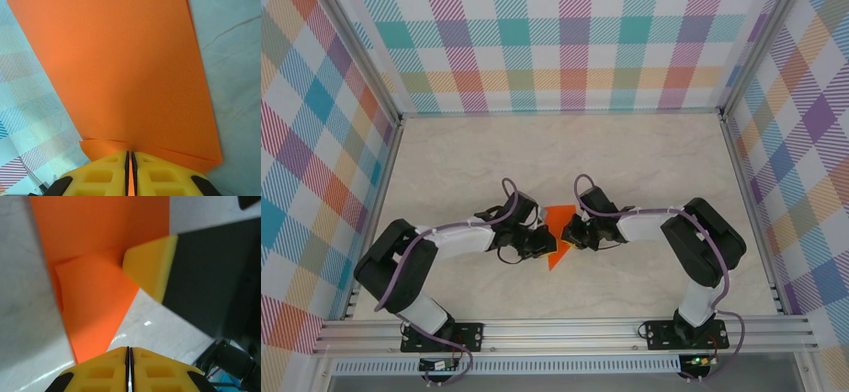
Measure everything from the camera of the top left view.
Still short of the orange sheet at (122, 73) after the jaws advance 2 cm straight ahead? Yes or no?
no

